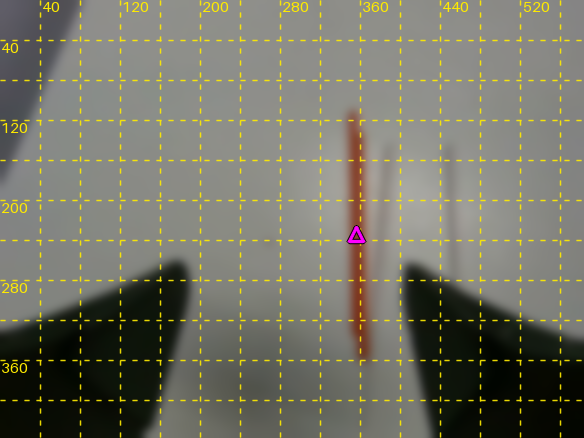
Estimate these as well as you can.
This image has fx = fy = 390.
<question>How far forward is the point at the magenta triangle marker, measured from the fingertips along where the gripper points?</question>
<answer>4.7 inches</answer>
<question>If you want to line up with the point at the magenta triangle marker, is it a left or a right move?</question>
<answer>right</answer>
